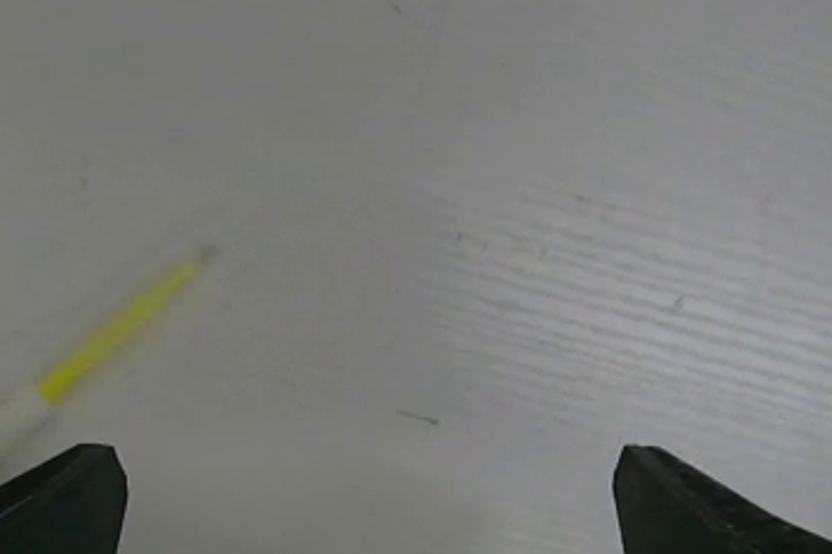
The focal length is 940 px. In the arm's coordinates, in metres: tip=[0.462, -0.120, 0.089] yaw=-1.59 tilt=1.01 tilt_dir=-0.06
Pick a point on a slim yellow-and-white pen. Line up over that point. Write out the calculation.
Slim yellow-and-white pen: at (85, 363)
Where the gripper would land: (357, 470)
Gap right in the picture ≈ -0.062 m
Gap up in the picture ≈ 0.025 m
Picture right, in the arm's axes = (cos(yaw), sin(yaw)) = (cos(-1.59), sin(-1.59)) = (-0.019, -1.000)
Picture up, in the arm's axes = (-sin(yaw), cos(yaw)) = (1.000, -0.019)
Move = gap right × picture right + gap up × picture up = -0.062 × (-0.019, -1.000) + 0.025 × (1.000, -0.019) = (0.026, 0.062) m
Target = tip + move = (0.462, -0.120) + (0.026, 0.062) = (0.488, -0.058) m
Length of the move = √(0.026² + 0.062²) = 0.067 m
Lined up before moving (within 0.02 m)? 0.067 ≥ 0.02, so no
